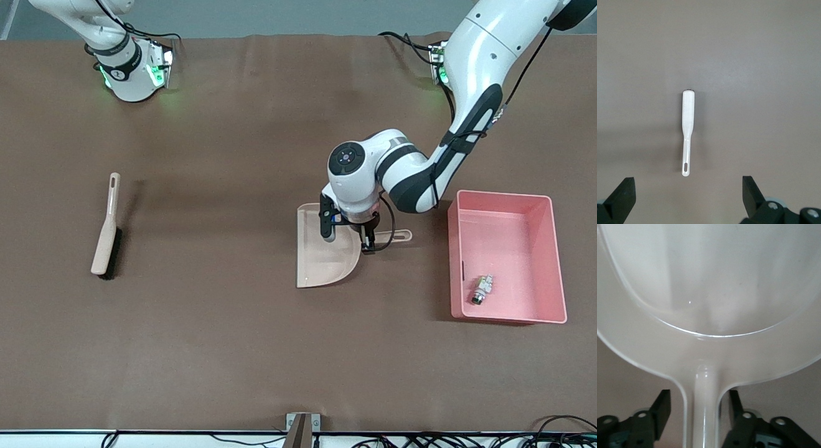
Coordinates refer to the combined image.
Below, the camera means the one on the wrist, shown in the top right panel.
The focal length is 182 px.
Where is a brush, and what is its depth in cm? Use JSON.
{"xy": [686, 132], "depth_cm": 61.7}
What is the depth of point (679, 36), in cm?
61.5
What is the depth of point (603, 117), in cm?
64.0
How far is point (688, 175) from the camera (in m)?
0.602
